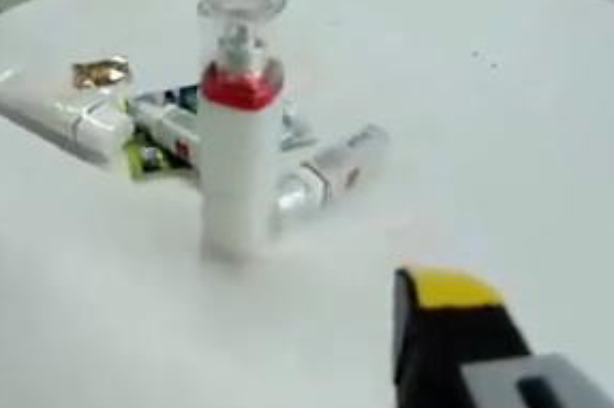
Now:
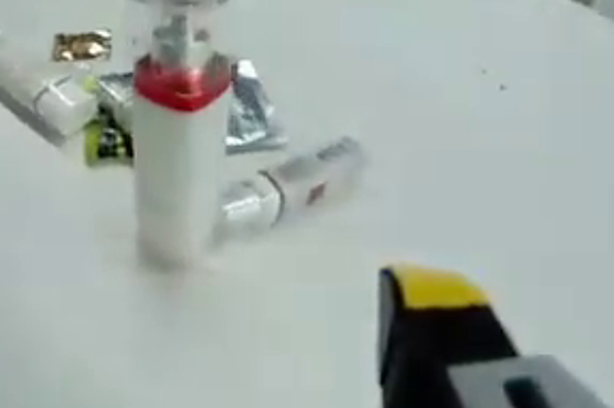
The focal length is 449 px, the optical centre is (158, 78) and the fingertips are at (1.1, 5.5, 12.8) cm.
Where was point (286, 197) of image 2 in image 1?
[329, 184]
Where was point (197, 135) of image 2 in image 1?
[260, 132]
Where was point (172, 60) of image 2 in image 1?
[236, 66]
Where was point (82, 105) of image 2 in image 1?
[120, 127]
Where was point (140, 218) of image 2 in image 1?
[204, 219]
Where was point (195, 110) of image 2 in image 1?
[259, 108]
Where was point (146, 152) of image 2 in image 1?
[209, 155]
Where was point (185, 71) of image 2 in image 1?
[247, 75]
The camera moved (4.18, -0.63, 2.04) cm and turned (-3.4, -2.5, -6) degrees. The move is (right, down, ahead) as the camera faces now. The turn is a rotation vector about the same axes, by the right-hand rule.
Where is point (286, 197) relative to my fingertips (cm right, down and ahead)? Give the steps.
Match in image 1: (329, 184)
Lens distortion: too large to triangulate
Depth by eye ≈ 26.7 cm
Right of the camera ≈ 8.1 cm
Down from the camera ≈ 7.5 cm
From the fingertips = (right, down, depth) - fingertips = (8.1, 7.5, 26.7) - (1.1, 5.5, 12.8) = (7.0, 2.0, 13.9) cm
Would the fingertips close on that exact spot? no
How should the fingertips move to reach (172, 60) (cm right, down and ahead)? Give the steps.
Match in image 1: (236, 66)
Lens distortion: small
Corrected for the turn = (236, 66) rotated by (3.4, 2.5, 6) degrees = (259, 48)
Disparity in x = 259 - 172 = 87 px
Pixels from centre = 259 - 158 = 101 px
Depth = (focal length * move right - pixels from centre * move ahead) / disparity = (449 * 4.18 - 101 * 2.04) / 87 = (1876.82 - 206.04) / 87 = 1670.78 / 87 = 19.2 cm
Right of the camera = (x - centre x) * depth / focal length = (172 - 158) * 19.2 / 449 = 0.6 cm
Down from the camera = (y - centre y) * depth / focal length = (60 - 78) * 19.2 / 449 = -0.8 cm
From the fingertips = (right, down, depth) - fingertips = (0.6, -0.8, 19.2) - (1.1, 5.5, 12.8) = (-0.5, -6.3, 6.4) cm
Would the fingertips close on that exact spot? no
